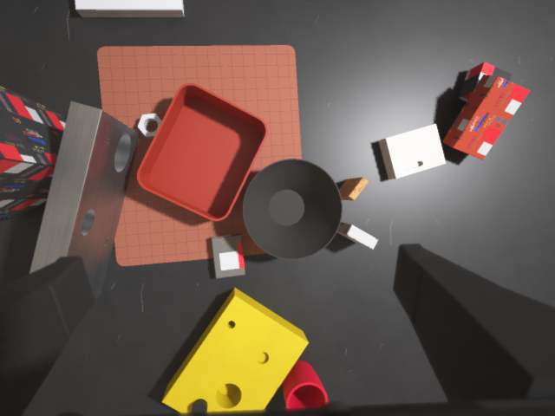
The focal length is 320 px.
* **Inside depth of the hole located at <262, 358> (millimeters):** 6
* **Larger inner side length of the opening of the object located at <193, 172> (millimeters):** 123
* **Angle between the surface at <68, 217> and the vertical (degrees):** 90
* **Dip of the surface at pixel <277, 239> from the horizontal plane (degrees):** 54
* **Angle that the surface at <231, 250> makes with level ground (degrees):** 0
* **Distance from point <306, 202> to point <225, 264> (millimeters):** 128
